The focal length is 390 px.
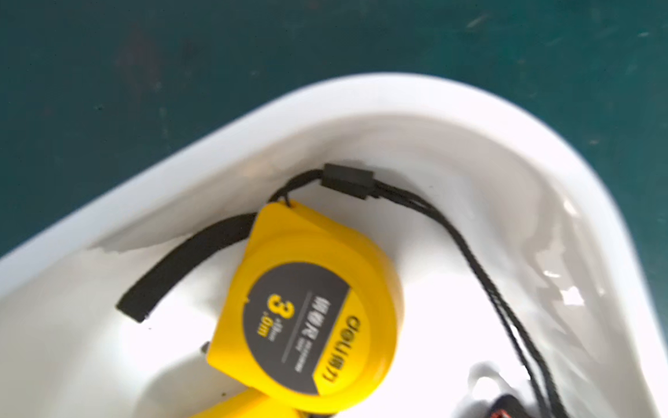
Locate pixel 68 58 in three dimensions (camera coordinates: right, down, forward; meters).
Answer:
(-0.081, -0.042, 0.140)

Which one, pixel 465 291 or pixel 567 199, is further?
pixel 465 291

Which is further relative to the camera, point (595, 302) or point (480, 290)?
point (480, 290)

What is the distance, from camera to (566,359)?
12.2 centimetres

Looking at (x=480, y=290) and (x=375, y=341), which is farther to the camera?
(x=480, y=290)

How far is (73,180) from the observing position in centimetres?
14.6

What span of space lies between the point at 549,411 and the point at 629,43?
0.392ft

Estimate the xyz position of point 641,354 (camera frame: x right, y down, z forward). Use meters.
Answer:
(0.059, 0.026, 0.064)

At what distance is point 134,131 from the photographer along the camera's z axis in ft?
0.46

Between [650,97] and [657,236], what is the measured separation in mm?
44

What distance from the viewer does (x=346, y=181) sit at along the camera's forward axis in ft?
0.40

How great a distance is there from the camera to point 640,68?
0.11 m

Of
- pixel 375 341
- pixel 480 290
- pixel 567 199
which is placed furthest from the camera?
pixel 480 290

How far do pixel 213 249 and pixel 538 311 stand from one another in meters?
0.11

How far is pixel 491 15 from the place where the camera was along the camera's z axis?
119 mm

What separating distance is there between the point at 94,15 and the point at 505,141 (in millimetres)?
131

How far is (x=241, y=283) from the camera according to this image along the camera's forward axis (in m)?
0.12

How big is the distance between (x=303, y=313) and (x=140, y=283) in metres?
0.05

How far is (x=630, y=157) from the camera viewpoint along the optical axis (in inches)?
4.65

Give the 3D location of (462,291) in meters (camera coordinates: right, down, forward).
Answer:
(0.046, 0.028, 0.131)

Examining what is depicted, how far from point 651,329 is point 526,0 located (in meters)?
0.10

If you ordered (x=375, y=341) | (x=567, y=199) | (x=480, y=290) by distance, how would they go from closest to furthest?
(x=567, y=199) → (x=375, y=341) → (x=480, y=290)

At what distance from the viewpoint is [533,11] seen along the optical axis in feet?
0.39
